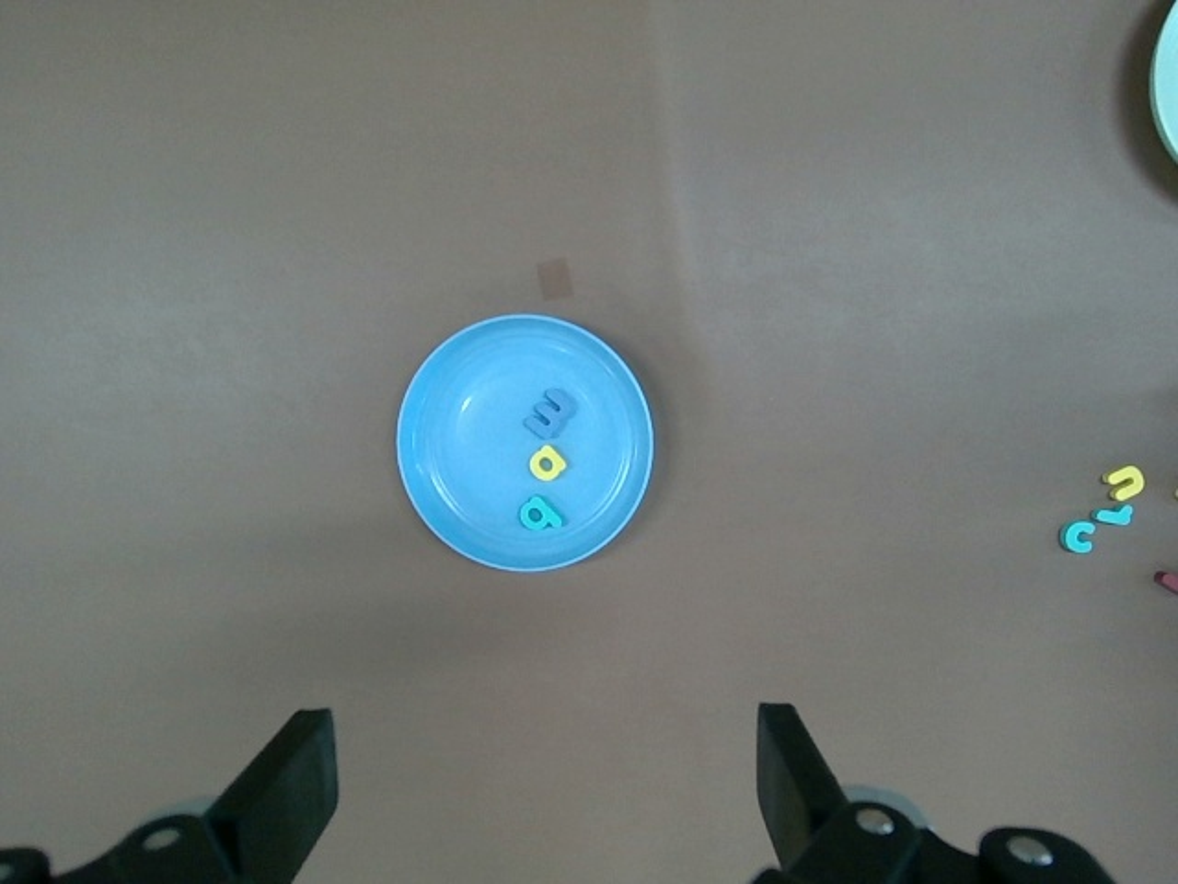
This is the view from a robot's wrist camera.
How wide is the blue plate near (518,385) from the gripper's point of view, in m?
about 0.198 metres
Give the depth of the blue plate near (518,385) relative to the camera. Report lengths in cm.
about 56.6 centimetres
